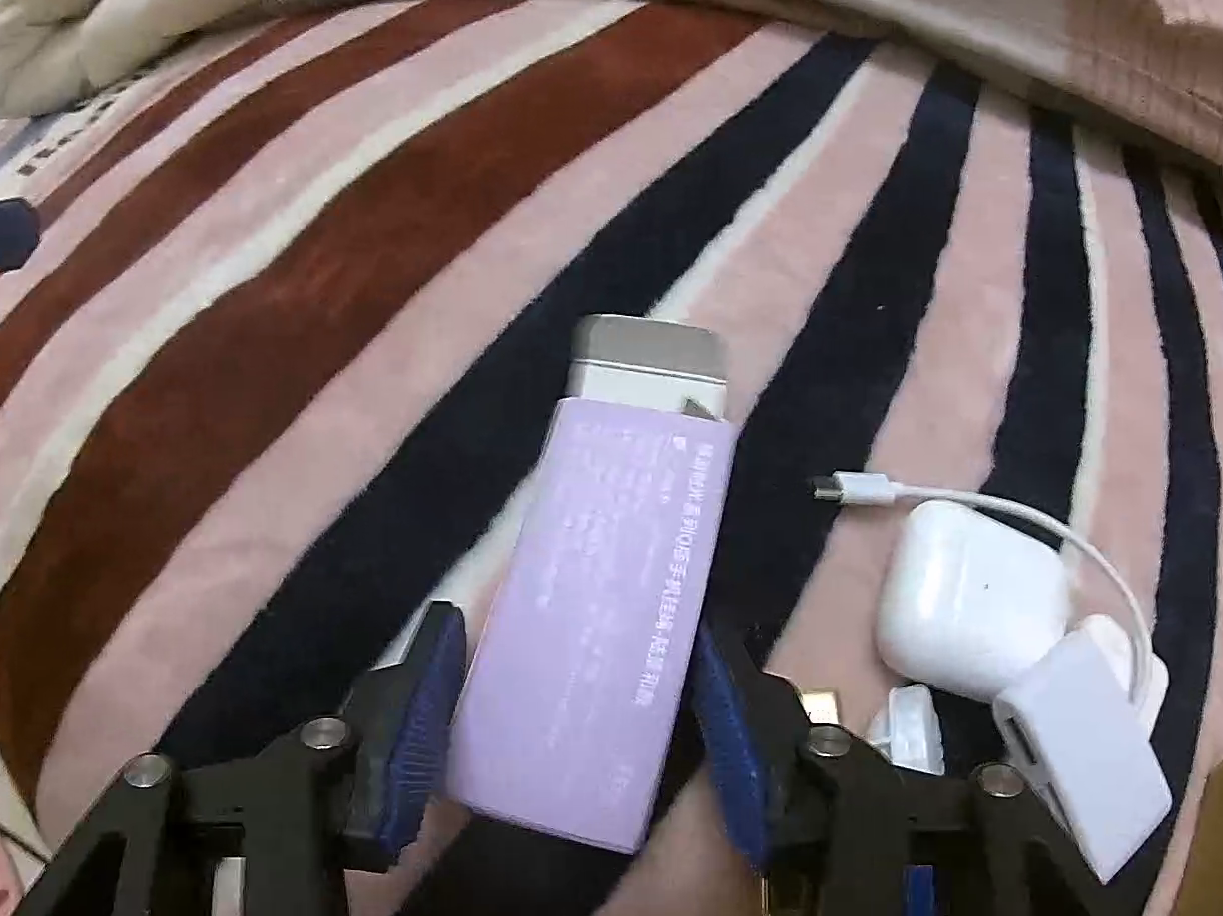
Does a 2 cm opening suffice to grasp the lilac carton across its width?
No.

